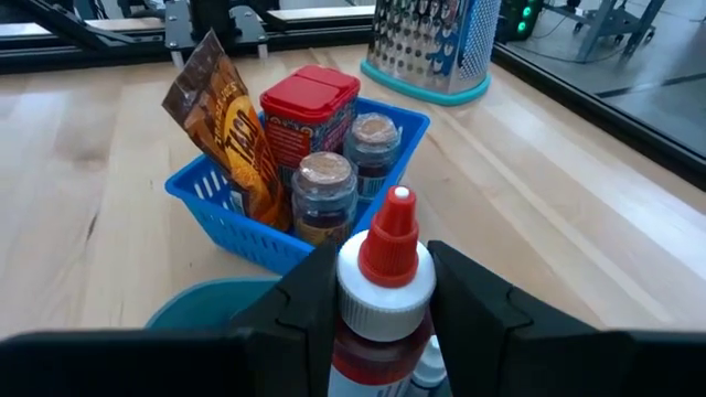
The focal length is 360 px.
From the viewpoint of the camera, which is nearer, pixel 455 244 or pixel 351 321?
pixel 351 321

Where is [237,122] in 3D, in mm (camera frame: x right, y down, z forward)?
(-63, -41, 198)

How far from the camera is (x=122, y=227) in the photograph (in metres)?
0.25

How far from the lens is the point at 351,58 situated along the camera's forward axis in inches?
19.39

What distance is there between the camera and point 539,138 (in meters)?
0.36

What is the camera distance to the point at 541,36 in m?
3.27

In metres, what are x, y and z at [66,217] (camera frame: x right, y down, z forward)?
(-0.204, 0.015, 0.253)

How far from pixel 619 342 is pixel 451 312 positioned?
1.79 inches

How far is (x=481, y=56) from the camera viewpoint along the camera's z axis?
0.40 meters

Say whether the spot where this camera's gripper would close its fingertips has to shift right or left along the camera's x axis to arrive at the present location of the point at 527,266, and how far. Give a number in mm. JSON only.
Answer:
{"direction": "right", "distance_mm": 109}

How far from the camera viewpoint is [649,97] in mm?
2492

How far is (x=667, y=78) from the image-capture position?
2.75m

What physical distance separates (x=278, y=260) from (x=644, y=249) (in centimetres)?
26.1

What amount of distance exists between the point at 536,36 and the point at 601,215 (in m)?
3.65

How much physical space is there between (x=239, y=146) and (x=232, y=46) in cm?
32.3

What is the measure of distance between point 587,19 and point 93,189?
12.743 ft

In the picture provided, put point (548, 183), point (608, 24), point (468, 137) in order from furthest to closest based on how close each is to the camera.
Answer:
point (608, 24)
point (468, 137)
point (548, 183)

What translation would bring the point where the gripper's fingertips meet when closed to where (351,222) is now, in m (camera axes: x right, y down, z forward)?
(-0.011, -0.002, 0.116)

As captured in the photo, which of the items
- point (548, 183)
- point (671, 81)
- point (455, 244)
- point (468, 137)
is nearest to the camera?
point (455, 244)

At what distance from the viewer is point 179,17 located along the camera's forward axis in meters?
0.50

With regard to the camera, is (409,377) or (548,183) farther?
(548,183)

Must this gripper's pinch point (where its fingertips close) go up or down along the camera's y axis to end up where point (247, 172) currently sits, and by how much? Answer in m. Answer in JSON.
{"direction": "up", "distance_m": 0.031}

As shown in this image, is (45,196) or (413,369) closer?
(413,369)

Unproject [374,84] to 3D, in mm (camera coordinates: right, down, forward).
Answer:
(28, -137, 439)

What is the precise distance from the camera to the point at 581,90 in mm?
411

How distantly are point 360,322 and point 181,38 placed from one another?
1.580 feet

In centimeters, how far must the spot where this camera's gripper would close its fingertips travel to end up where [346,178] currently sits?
10.1
